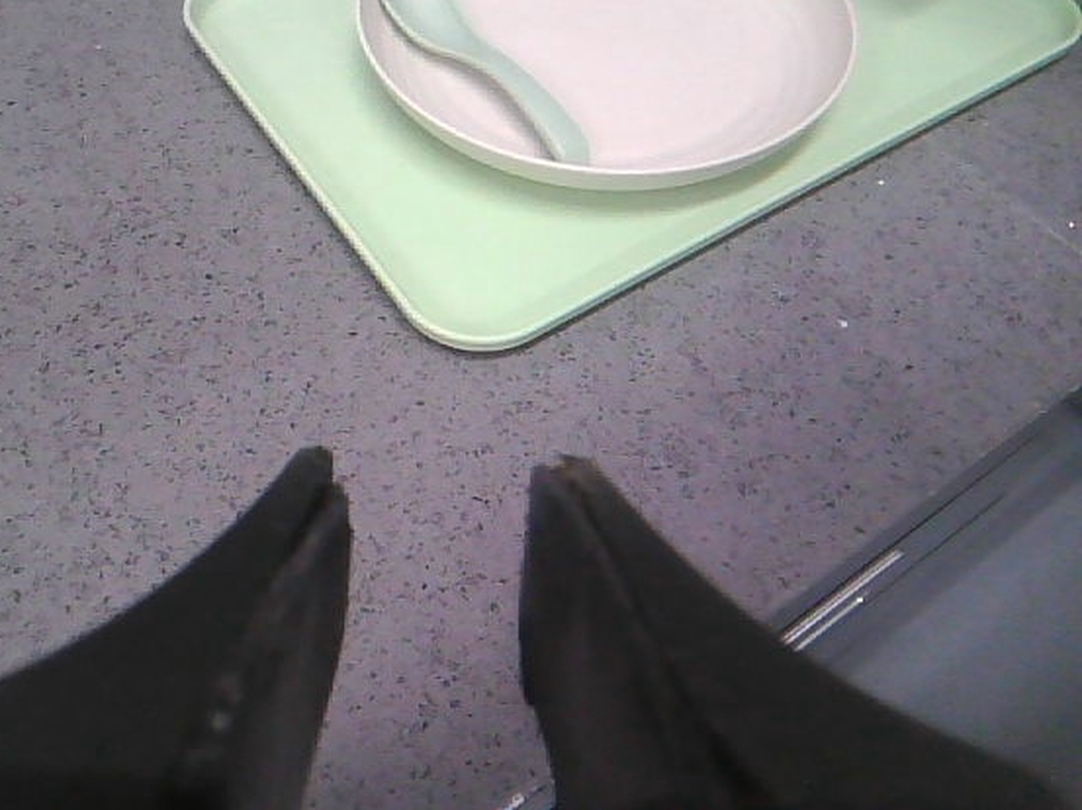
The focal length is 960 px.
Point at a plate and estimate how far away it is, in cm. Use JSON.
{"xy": [676, 18], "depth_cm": 47.1}
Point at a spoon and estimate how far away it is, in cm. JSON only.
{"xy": [419, 4], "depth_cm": 45.4}
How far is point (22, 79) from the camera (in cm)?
44.8
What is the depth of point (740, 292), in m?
0.372
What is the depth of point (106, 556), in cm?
30.3
